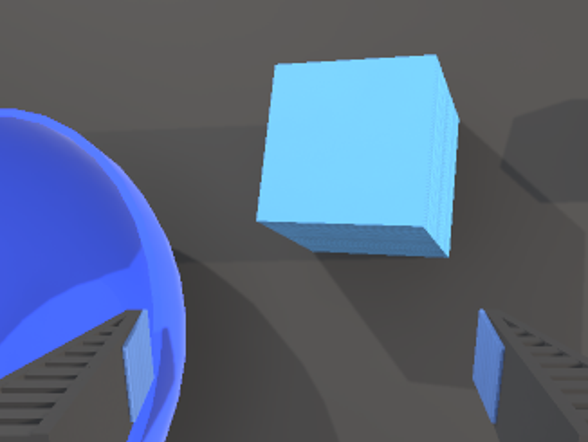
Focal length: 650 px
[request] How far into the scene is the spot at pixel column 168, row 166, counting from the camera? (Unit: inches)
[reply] 11.3 inches
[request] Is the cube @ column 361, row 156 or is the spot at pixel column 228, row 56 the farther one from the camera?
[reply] the spot at pixel column 228, row 56
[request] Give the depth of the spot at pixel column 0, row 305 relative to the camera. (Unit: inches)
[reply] 11.7 inches
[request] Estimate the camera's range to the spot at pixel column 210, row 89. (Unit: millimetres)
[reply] 288 millimetres
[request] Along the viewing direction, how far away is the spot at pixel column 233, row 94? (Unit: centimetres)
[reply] 28.3 centimetres
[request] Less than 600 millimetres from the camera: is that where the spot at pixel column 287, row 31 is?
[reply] yes
